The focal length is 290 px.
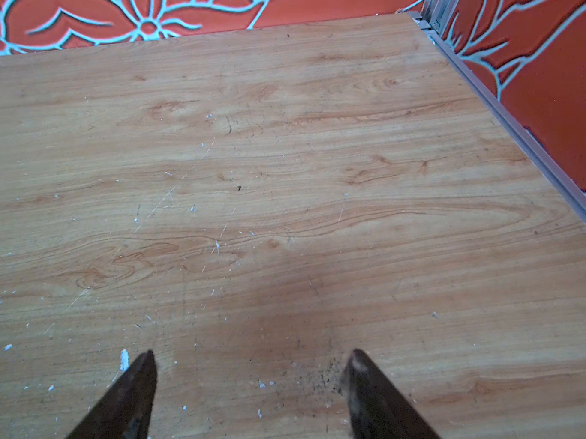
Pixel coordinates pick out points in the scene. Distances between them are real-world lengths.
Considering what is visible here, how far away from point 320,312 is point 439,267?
10.1cm

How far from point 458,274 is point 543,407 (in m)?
0.08

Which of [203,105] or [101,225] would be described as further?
[203,105]

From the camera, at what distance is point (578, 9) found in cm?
33.5

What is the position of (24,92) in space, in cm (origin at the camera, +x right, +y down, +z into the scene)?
(-34.4, -15.2, 31.3)

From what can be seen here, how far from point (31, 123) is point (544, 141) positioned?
1.991 ft

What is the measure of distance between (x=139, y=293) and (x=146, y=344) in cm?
3.6

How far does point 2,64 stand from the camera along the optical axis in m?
0.34

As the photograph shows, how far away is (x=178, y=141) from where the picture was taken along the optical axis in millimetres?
292

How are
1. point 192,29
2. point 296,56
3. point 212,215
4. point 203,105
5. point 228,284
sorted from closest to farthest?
point 228,284 → point 212,215 → point 203,105 → point 296,56 → point 192,29

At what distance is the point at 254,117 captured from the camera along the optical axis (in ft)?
1.04

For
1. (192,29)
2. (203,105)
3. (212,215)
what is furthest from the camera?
(192,29)

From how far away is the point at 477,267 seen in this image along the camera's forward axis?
0.25 metres

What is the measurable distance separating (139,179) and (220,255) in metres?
0.12

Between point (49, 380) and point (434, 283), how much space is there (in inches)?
11.08

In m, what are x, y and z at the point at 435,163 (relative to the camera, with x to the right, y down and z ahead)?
(0.135, -0.052, 0.302)

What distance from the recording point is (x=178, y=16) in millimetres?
404

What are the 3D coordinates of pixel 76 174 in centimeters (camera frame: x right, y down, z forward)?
(-21.8, -4.2, 25.9)

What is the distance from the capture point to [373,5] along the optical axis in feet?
1.53

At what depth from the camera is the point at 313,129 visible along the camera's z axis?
0.32m

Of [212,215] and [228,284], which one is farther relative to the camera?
[212,215]

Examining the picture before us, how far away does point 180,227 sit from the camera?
24.2 cm

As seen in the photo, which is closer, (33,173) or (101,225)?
(101,225)
